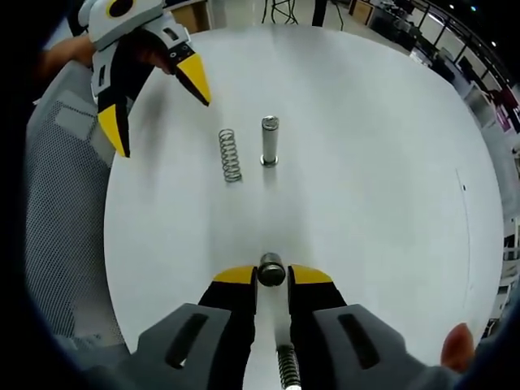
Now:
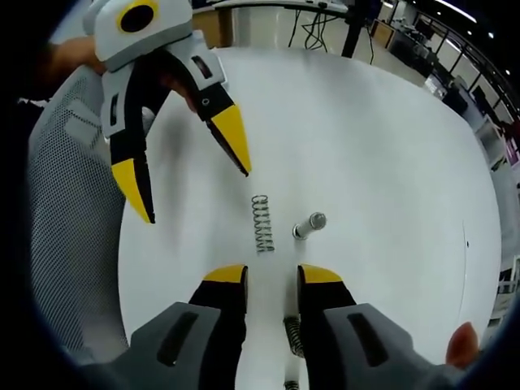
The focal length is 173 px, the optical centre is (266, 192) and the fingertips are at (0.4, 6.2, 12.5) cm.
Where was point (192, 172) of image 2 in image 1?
[168, 128]
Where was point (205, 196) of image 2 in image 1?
[179, 143]
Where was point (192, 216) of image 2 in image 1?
[168, 161]
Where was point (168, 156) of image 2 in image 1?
[149, 122]
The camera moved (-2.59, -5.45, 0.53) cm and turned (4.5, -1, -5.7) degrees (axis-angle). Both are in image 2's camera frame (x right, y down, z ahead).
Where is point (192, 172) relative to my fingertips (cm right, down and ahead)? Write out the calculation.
In image 1: (168, 128)
Lens distortion: too large to triangulate
Estimated depth ≈ 18.0 cm
Right of the camera ≈ -8.3 cm
Down from the camera ≈ -2.3 cm
Offset = (right, down, depth) − fingertips = (-8.3, -2.3, 18.0) − (0.4, 6.2, 12.5) = (-8.7, -8.5, 5.5) cm
Between the fingers? no
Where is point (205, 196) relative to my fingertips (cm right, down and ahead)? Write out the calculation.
In image 1: (179, 143)
Lens distortion: too large to triangulate
Estimated depth ≈ 17.1 cm
Right of the camera ≈ -6.3 cm
Down from the camera ≈ 0.3 cm
Offset = (right, down, depth) − fingertips = (-6.3, 0.3, 17.1) − (0.4, 6.2, 12.5) = (-6.7, -5.9, 4.6) cm
Between the fingers? no
